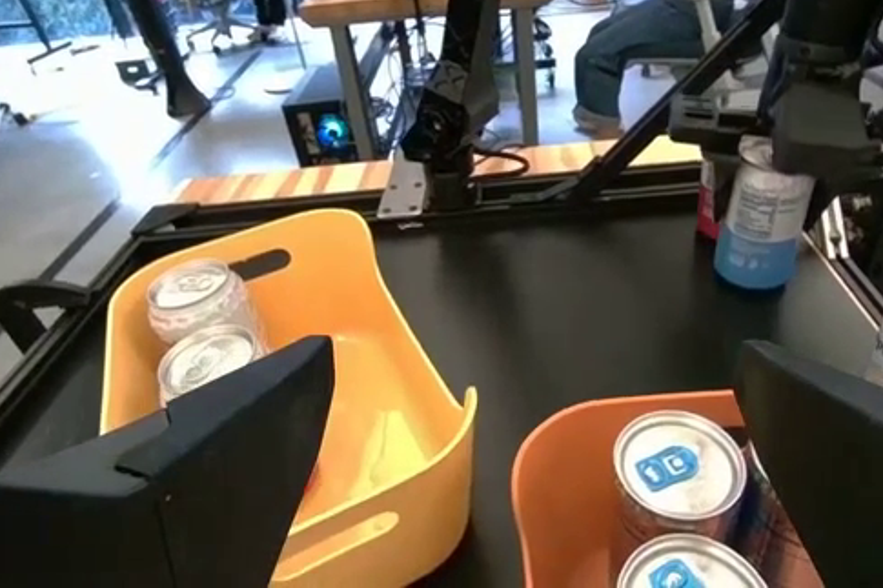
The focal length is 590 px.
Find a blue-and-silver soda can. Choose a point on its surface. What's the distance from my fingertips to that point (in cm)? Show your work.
Where the fingertips would meet: pixel (539, 369), depth ≈ 11.0 cm
Blue-and-silver soda can: pixel (756, 257), depth ≈ 50.3 cm
Forward = object depth - fingertip depth = 50.3 - 11.0 = 39.3 cm
Right of the fingertips ≈ 22.2 cm
Down from the fingertips ≈ -2.7 cm
Straight-line distance = √(forward² + right² + down²) = √(39.3² + 22.2² + (-2.7)²) = 45.2 cm
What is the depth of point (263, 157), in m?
3.17
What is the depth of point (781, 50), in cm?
41.8
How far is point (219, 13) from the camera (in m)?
4.57
